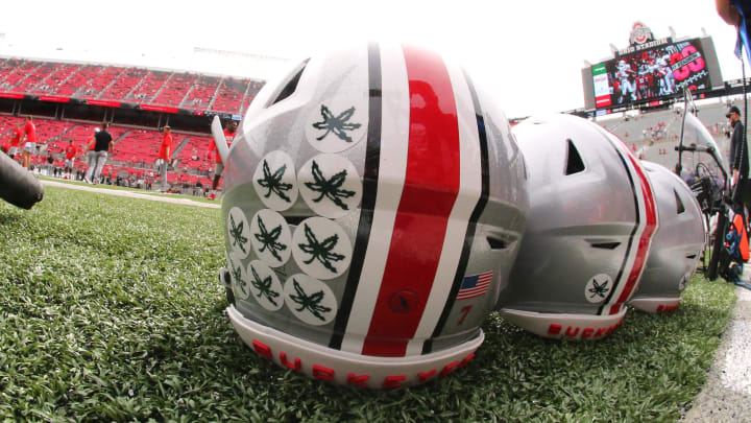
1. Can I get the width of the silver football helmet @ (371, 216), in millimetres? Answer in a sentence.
That'd be about 224 mm.
